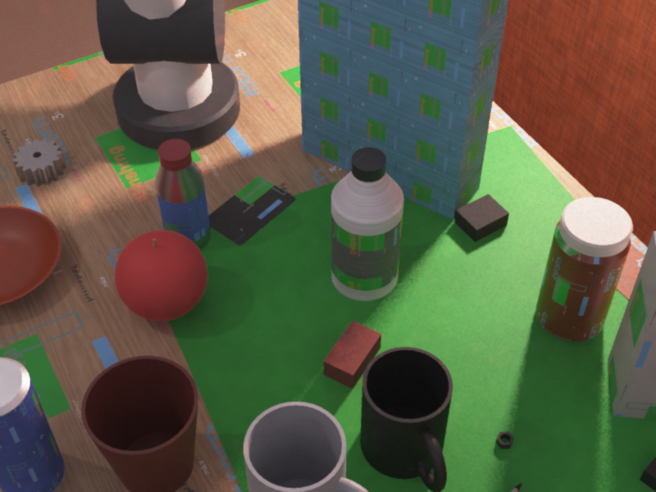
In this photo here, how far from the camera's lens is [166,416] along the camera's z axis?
0.816m

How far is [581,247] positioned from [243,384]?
0.314 m

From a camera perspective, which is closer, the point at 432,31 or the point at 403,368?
the point at 403,368

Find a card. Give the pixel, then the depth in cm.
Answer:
(249,210), 100.9 cm

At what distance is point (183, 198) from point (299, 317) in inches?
6.15

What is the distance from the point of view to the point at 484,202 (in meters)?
0.991

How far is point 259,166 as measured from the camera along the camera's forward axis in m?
1.056

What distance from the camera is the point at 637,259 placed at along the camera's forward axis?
962 millimetres

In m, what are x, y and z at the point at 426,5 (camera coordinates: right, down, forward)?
(0.085, -0.207, 0.841)

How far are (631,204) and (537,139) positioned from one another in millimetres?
202

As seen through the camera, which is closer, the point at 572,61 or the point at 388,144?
the point at 388,144

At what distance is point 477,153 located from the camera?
973 mm

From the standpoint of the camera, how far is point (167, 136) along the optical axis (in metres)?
1.051

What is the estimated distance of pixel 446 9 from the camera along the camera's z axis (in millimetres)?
831

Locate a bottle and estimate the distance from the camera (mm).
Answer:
[366, 228], 855 mm

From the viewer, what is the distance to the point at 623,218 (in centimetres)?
81.8

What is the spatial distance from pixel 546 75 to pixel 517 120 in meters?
0.123

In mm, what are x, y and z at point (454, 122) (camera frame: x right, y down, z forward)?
(118, -115, 910)
